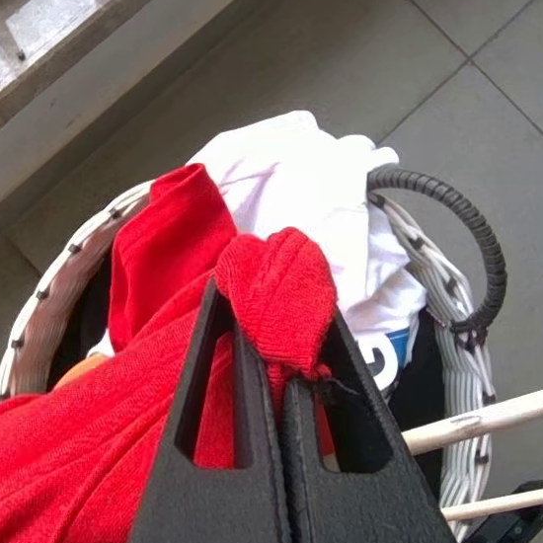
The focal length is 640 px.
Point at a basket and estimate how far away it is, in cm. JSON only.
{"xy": [462, 323], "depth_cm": 45.1}
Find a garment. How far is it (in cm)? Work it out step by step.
Location: (286, 170)
Opposite edges: (256, 123), (421, 308)
Span in pixels = √((421 - 256)² + (308 - 123)²) = 248 px
Physical span ≈ 17.7 cm
Depth = focal length × physical span / span in pixels = 640 × 17.7 / 248 = 45.7 cm
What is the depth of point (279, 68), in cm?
84.1
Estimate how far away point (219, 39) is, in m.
0.834
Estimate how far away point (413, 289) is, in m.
0.460
